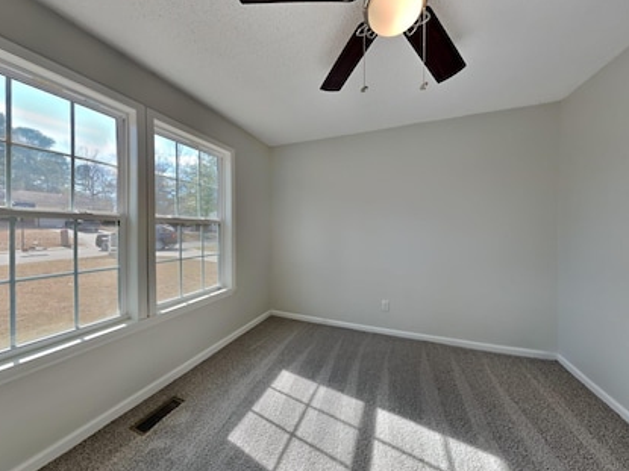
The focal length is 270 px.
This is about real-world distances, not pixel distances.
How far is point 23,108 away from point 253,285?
7.72 feet

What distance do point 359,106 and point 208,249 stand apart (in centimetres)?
197

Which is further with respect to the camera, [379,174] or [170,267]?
[379,174]

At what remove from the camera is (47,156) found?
1.46 meters

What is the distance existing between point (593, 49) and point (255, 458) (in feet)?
10.3

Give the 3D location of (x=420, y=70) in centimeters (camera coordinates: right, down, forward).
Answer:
(73, -115, 183)

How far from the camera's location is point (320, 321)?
3.27m

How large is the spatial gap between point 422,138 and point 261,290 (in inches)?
99.4

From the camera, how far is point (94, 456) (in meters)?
1.44

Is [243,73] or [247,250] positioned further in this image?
[247,250]

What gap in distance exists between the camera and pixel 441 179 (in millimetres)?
2719

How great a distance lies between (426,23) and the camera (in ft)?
3.97

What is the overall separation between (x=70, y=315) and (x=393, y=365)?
233cm

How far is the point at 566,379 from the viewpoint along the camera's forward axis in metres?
2.12

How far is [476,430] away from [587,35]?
2414mm

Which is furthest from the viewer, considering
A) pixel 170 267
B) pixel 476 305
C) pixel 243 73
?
pixel 476 305

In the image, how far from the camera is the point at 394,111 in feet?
8.21

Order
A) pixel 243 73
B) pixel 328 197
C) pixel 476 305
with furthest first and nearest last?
1. pixel 328 197
2. pixel 476 305
3. pixel 243 73

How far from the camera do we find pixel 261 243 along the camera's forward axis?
334 cm

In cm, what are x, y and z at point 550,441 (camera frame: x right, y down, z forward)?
(134, 116, 153)

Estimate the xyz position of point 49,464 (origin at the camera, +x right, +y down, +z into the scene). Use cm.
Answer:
(-134, 115, 140)

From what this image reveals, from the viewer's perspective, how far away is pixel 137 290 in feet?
6.01

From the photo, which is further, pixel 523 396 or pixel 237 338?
pixel 237 338
